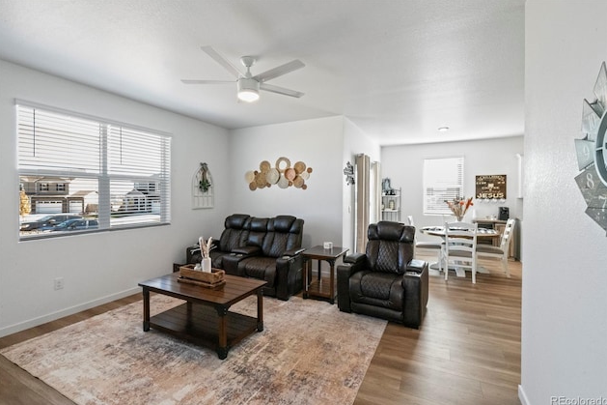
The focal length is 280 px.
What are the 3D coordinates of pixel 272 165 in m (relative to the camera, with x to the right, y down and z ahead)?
(-0.58, -0.69, 5.25)

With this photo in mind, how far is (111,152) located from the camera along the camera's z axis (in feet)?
12.2

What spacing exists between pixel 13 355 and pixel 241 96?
304 cm

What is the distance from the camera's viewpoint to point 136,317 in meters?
3.17

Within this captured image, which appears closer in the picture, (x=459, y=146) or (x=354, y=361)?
(x=354, y=361)

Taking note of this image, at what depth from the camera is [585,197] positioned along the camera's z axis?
1.17 meters

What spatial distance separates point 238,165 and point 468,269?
189 inches

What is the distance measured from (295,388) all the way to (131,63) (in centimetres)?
332

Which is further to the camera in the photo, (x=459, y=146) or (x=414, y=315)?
(x=459, y=146)

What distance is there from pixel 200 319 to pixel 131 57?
2677 mm

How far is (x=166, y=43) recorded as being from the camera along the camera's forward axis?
2.42 metres

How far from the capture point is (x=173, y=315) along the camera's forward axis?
2942 mm

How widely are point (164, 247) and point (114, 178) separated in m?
1.27

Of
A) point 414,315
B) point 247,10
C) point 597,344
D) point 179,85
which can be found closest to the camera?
point 597,344

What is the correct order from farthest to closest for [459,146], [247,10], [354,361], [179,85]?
1. [459,146]
2. [179,85]
3. [354,361]
4. [247,10]

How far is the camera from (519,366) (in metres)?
2.25

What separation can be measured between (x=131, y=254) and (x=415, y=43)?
4.27m

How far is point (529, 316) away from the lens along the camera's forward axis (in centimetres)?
178

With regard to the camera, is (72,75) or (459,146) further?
(459,146)

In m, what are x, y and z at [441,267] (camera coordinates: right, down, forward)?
(2.56, 1.20, 5.12)

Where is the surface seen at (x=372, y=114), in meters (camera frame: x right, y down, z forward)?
(1.14, -1.45, 4.58)

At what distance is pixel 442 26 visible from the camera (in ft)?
7.09

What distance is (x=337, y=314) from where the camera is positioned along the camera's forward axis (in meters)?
3.27
